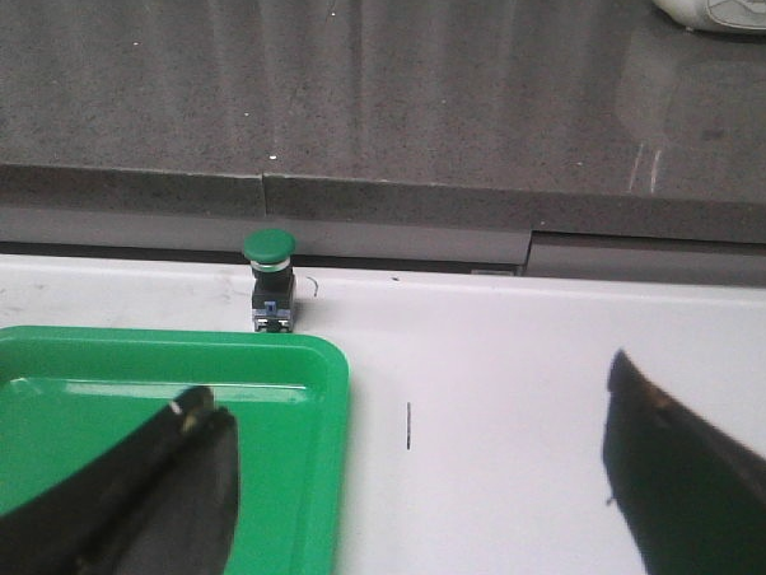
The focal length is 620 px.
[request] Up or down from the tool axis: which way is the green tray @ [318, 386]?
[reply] Move down.
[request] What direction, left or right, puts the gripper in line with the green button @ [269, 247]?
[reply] My answer: left.
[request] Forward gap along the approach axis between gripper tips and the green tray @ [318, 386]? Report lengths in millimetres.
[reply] 277 mm.
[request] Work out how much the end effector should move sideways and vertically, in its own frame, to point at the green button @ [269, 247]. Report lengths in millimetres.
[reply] Shift 103 mm left and 83 mm down.
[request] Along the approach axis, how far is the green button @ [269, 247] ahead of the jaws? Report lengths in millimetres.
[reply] About 328 mm.
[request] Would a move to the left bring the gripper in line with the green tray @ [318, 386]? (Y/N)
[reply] Y.
